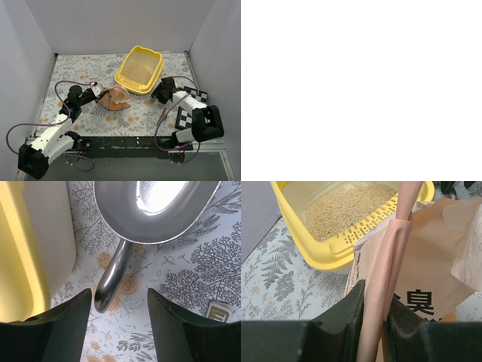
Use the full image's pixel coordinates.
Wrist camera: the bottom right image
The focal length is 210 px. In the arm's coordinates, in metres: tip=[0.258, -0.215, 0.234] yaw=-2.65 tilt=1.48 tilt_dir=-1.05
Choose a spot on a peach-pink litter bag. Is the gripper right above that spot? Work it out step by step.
Peach-pink litter bag: at (442, 259)
Going straight down, the gripper lands at: (414, 347)
Error right in the picture ≈ 0.052 m
Error up in the picture ≈ 0.019 m
Picture right, in the arm's axes = (cos(yaw), sin(yaw)) = (cos(-2.65), sin(-2.65)) = (-0.882, -0.472)
Picture up, in the arm's axes = (-sin(yaw), cos(yaw)) = (0.472, -0.882)
Move = error right · picture right + error up · picture up = 0.052 · (-0.882, -0.472) + 0.019 · (0.472, -0.882) = (-0.037, -0.041) m
Goal = tip + move = (0.258, -0.215) + (-0.037, -0.041) = (0.221, -0.256) m
Length of the move = √((-0.037)² + (-0.041)²) = 0.055 m
Lined up (within 0.02 m)? 0.055 ≥ 0.02, so no
